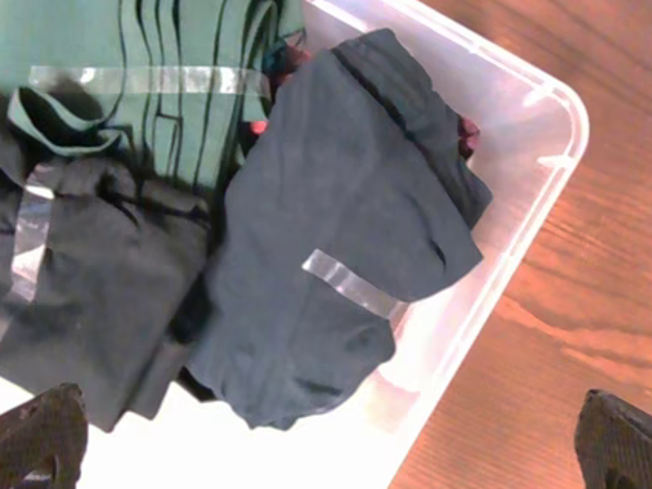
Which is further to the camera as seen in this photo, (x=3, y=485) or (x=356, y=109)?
(x=356, y=109)

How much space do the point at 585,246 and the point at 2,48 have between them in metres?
0.398

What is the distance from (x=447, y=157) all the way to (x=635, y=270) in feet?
0.758

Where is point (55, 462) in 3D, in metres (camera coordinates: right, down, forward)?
(-0.047, 0.038, 0.086)

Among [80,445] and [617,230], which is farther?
[617,230]

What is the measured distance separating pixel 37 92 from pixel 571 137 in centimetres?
26.0

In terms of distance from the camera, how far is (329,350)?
0.264m

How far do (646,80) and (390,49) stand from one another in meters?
0.250

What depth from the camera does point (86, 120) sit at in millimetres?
242

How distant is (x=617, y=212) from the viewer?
0.380 meters

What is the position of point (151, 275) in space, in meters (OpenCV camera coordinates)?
(-0.082, 0.014, 0.235)

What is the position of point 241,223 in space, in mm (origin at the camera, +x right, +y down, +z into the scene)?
(-43, -11, 255)

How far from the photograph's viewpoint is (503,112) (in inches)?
10.90

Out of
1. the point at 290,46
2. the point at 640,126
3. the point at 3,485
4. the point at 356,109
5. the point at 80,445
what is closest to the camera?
the point at 3,485

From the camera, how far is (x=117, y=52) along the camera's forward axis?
240 mm

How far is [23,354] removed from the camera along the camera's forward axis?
0.237m

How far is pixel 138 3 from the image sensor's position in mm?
231

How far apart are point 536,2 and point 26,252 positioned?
0.374 meters

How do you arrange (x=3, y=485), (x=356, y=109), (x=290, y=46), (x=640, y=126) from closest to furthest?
1. (x=3, y=485)
2. (x=356, y=109)
3. (x=290, y=46)
4. (x=640, y=126)

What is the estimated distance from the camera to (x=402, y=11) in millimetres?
241

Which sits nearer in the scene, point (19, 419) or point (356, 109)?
point (19, 419)

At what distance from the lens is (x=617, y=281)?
0.385 metres

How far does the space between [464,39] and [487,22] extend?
152 millimetres
